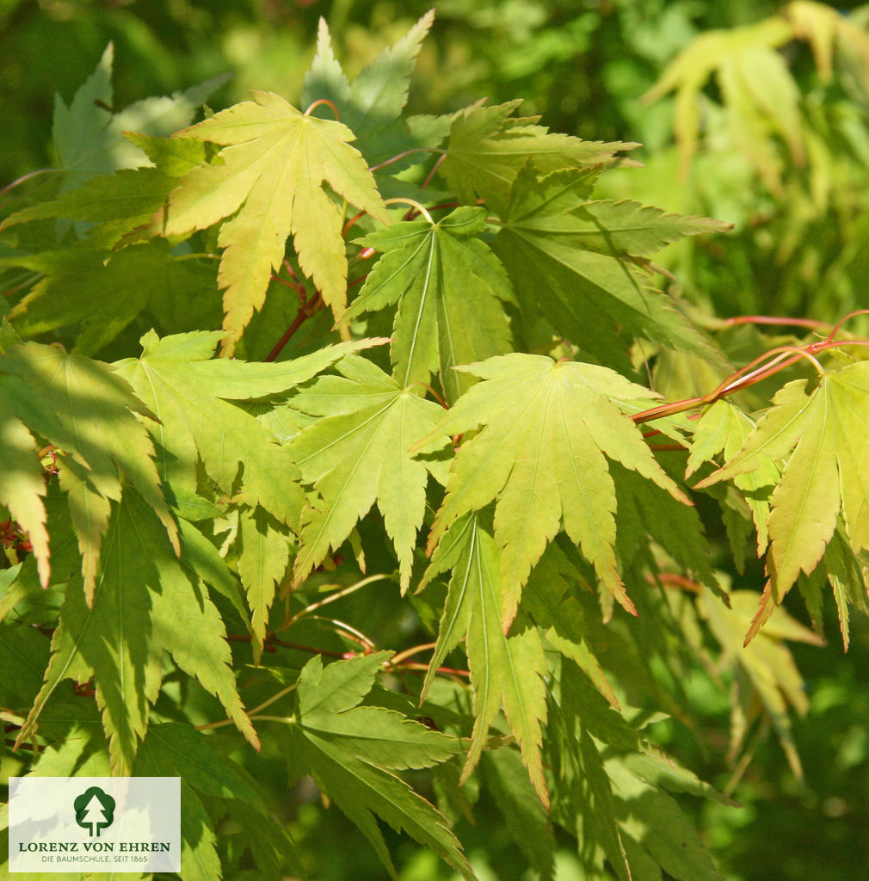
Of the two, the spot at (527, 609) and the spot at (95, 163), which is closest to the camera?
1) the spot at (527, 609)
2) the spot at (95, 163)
1)
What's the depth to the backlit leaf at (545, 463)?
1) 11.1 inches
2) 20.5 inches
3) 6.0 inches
1)
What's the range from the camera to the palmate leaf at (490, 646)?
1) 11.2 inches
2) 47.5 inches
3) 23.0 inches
1)
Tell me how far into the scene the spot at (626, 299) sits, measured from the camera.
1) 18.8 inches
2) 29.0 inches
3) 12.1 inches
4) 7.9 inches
3)
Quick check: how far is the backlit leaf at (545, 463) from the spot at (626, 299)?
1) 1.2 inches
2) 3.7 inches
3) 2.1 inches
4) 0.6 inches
3)
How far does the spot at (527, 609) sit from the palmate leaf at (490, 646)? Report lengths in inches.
0.5 inches.
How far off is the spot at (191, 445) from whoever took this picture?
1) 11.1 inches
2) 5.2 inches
1)
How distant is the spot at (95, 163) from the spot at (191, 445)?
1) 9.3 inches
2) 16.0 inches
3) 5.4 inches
3)
